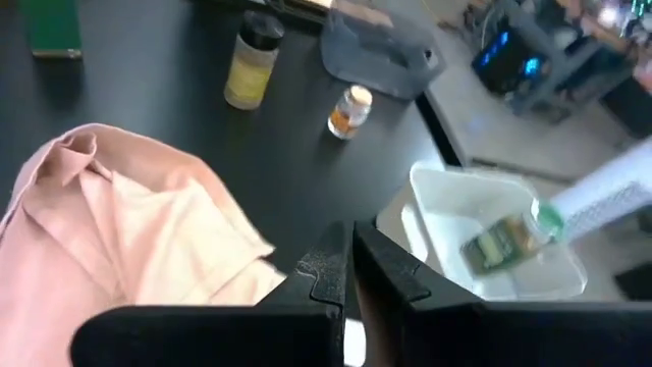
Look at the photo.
**Question:** the green-lidded jar located at <524, 232> how wide
1) 4.7 cm 2) 9.1 cm
**Answer:** 1

**Question:** Which is closest to the camera between the spice jar located at <261, 32> and the cloth located at <127, 232>?
1) the spice jar 2) the cloth
**Answer:** 2

**Question:** What distance separates the green-lidded jar located at <524, 232> from the cloth located at <127, 232>?
1) 36.0 cm 2) 24.2 cm 3) 53.6 cm 4) 79.8 cm
**Answer:** 1

**Question:** What's the span of the green-lidded jar located at <524, 232> along its longest direction?
1) 6.7 cm 2) 11.1 cm
**Answer:** 2

